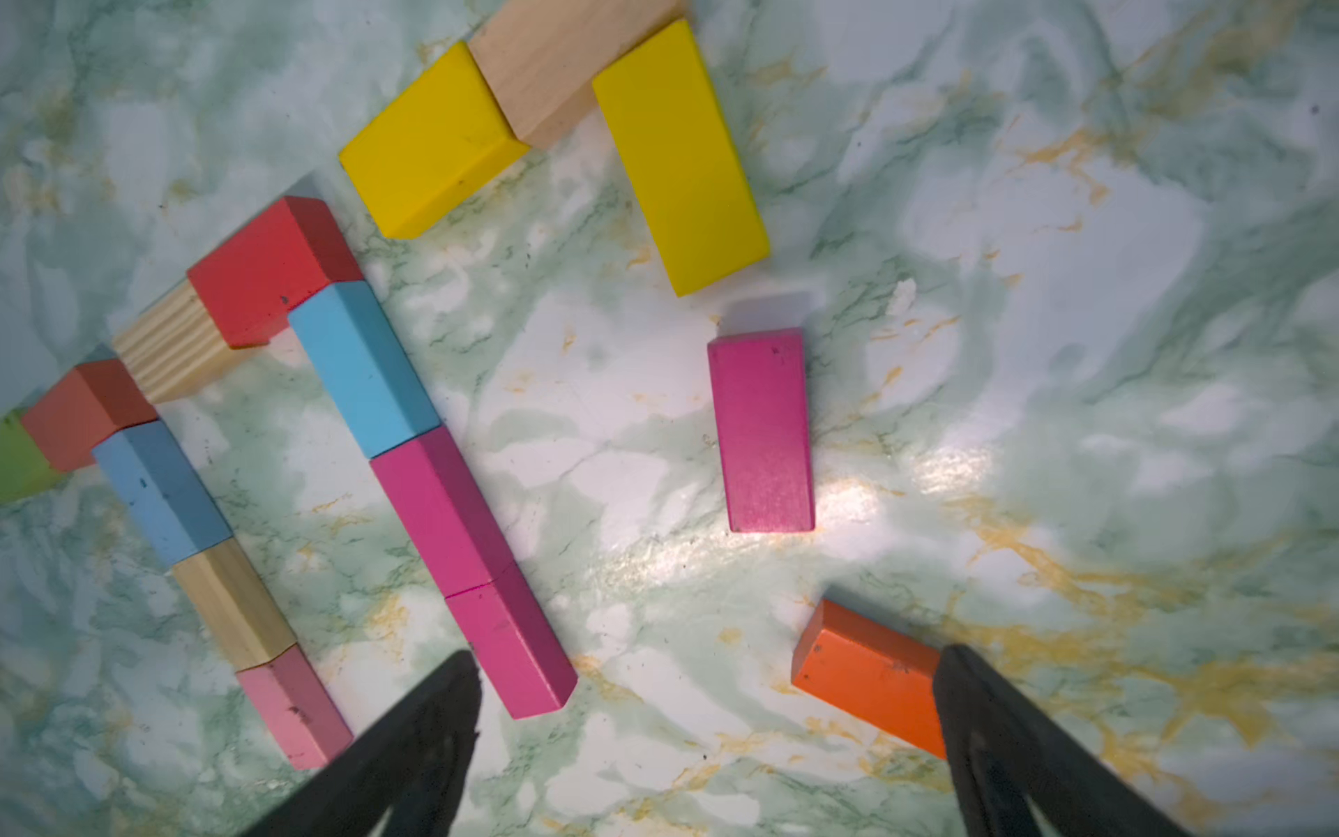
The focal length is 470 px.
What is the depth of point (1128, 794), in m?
0.062
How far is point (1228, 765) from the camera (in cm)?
16.0
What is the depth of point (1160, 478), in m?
0.141
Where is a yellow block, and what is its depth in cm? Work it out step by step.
Position in the image: (653, 91)
Edge pixels: (629, 178), (730, 138)
Span in the image = √((730 - 629)² + (178 - 138)²) = 109 px
Actual span ≈ 3.0 cm
Distance = focal length · actual span / span in the image = 470 · 3.0 / 109 = 12.9 cm
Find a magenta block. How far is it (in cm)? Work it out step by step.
Position in the image: (755, 361)
Edge pixels: (754, 333), (771, 531)
Span in the image = √((771 - 754)² + (531 - 333)²) = 199 px
Actual span ≈ 6.0 cm
Distance = focal length · actual span / span in the image = 470 · 6.0 / 199 = 14.2 cm
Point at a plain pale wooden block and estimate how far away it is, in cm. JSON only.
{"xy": [541, 47], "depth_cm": 13.1}
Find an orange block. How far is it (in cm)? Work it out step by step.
Position in the image: (862, 667)
Edge pixels: (862, 719), (902, 634)
Span in the image = √((902 - 862)² + (719 - 634)²) = 94 px
Actual span ≈ 3.2 cm
Distance = focal length · actual span / span in the image = 470 · 3.2 / 94 = 16.0 cm
